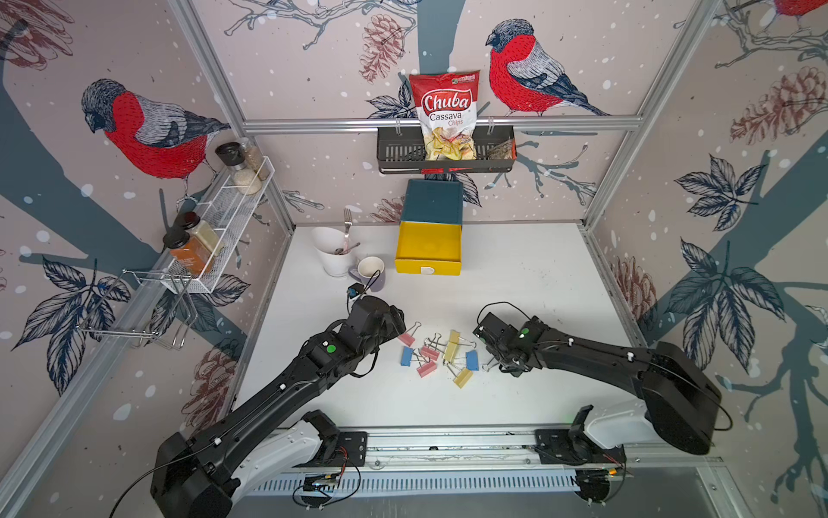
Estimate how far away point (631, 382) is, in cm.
45.4
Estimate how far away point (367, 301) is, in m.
0.600
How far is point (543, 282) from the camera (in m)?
1.059
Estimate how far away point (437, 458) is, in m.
0.735
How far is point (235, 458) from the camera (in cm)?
41.8
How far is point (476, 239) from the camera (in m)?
1.196
